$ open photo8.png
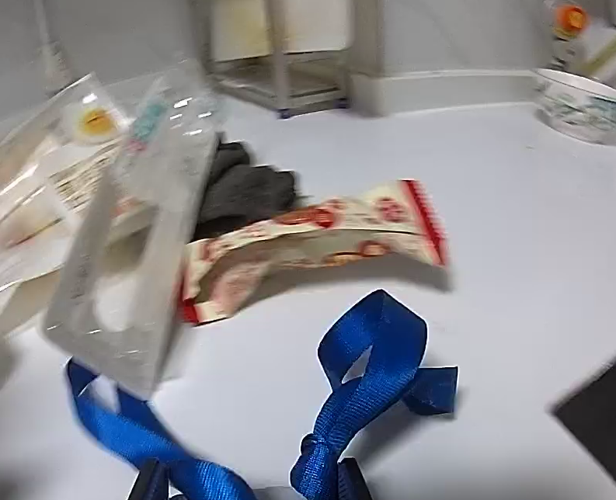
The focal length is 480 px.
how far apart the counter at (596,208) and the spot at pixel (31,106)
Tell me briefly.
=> approx 610 mm
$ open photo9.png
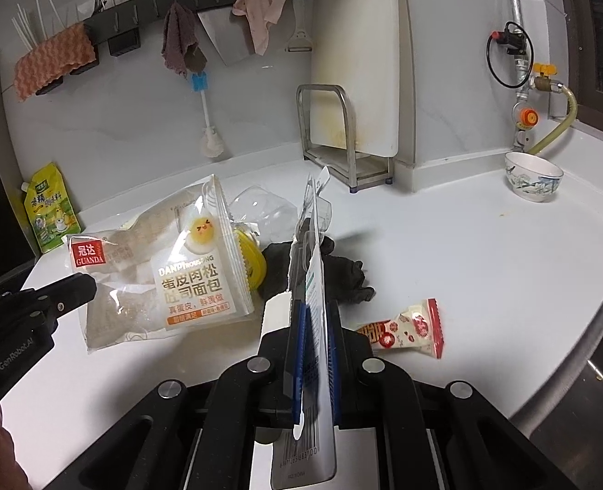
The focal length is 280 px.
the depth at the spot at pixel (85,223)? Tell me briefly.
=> I'd estimate 499 mm.
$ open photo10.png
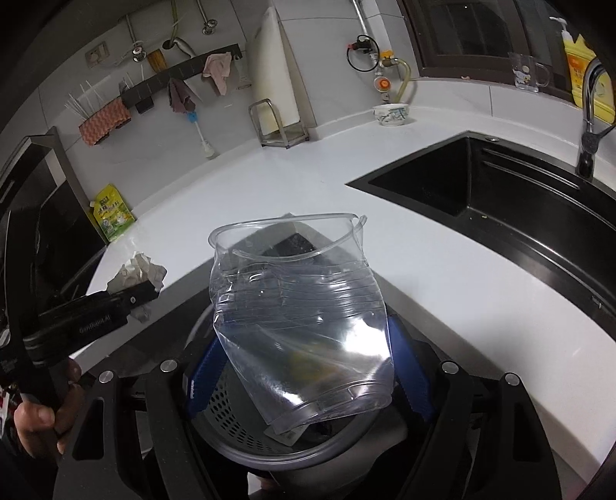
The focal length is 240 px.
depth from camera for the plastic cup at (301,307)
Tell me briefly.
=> Estimated at 120 mm.
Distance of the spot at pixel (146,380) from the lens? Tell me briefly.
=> I'd say 61 mm.
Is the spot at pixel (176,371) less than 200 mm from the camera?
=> Yes
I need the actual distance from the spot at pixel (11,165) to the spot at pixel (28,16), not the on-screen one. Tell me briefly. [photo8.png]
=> approx 392 mm
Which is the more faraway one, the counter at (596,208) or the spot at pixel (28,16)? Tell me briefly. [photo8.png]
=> The spot at pixel (28,16) is more distant.
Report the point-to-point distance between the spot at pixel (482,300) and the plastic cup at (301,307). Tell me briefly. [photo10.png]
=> approx 137 mm
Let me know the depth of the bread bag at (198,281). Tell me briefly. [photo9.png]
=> Estimated at 169 mm.
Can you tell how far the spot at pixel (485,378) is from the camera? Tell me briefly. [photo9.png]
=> Looks like 163 mm.
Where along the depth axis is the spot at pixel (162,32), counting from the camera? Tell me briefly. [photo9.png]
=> The camera is 377 mm from the spot at pixel (162,32).
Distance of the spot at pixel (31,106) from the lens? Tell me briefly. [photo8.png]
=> 520 mm, roughly.
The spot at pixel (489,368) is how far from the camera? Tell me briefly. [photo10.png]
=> I'd estimate 111 mm.
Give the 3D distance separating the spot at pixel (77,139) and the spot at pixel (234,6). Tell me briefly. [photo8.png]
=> That's roughly 352 mm.
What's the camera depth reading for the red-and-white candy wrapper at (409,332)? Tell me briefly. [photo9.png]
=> 182 mm from the camera.
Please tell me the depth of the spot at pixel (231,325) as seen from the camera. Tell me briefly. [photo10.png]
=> Maybe 111 mm.
